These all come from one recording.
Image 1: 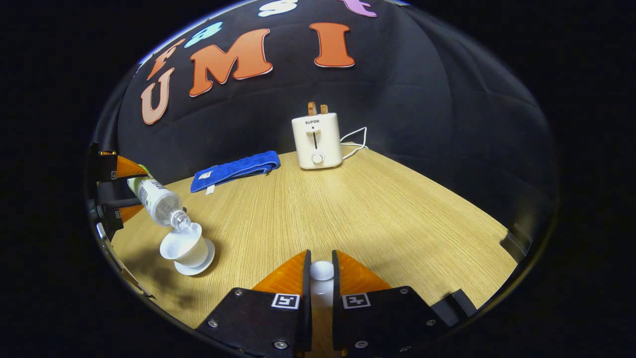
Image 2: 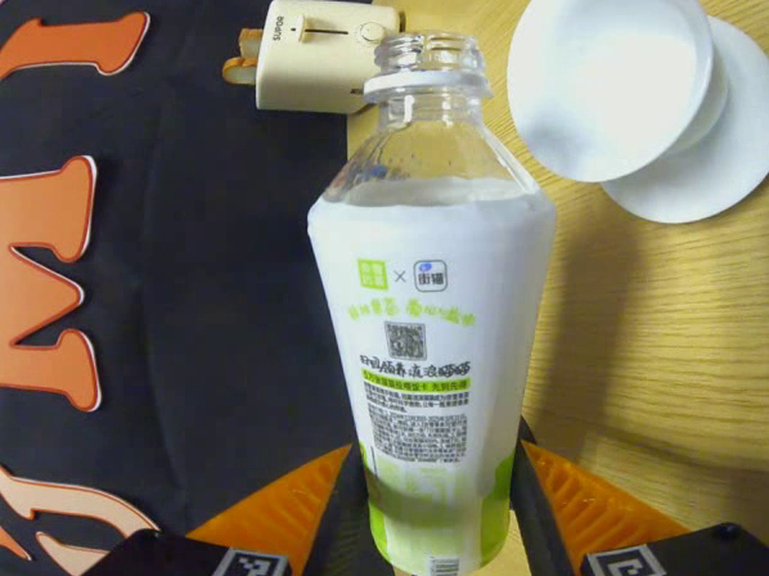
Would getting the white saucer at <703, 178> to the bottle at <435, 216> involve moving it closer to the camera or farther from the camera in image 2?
closer
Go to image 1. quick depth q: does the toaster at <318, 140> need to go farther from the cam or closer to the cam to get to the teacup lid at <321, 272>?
closer
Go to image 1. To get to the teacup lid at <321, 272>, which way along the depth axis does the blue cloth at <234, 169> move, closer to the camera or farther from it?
closer
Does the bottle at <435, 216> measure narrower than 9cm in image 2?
yes
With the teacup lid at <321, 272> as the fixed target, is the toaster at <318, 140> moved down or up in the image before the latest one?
down
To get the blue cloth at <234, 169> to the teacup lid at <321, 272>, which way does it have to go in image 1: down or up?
down
